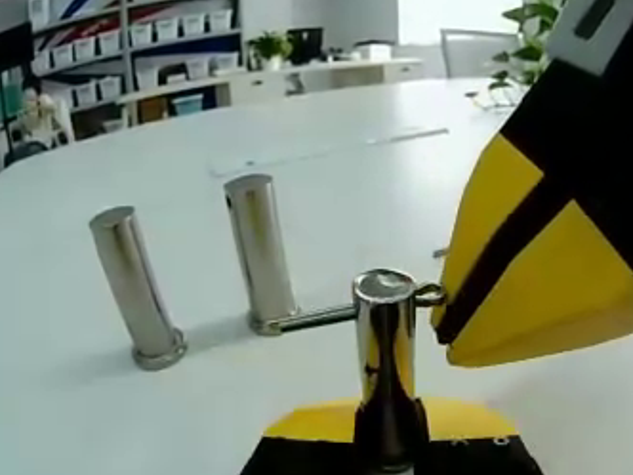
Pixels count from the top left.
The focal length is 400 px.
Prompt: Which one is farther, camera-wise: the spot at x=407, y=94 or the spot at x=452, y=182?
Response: the spot at x=407, y=94

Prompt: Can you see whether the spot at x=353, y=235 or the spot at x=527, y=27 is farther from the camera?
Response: the spot at x=527, y=27

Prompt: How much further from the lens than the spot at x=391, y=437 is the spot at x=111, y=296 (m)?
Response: 0.112 metres

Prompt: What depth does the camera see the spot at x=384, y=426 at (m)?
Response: 0.100 metres

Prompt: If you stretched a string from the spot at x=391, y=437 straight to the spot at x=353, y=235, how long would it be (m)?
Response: 0.159 metres

